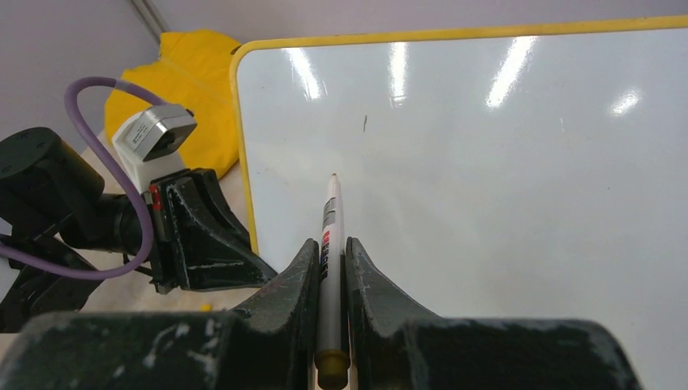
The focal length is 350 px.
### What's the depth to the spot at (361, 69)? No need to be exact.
Somewhere near 9 in.

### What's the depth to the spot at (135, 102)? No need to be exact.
Somewhere near 22 in.

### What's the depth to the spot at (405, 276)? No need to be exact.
Somewhere near 11 in.

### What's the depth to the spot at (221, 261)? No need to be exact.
Somewhere near 12 in.

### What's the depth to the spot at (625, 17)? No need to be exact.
Somewhere near 18 in.

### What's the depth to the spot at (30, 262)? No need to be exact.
Somewhere near 10 in.

